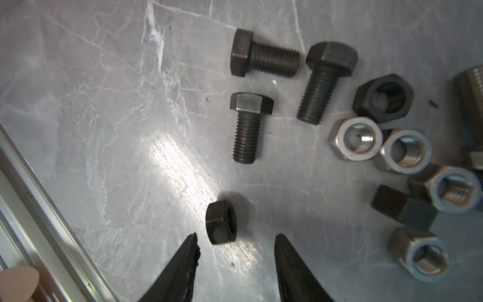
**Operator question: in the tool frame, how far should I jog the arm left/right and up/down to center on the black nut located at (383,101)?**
Move the gripper 9.2 centimetres to the right and 6.4 centimetres up.

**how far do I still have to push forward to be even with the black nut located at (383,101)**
4.2 centimetres ahead.

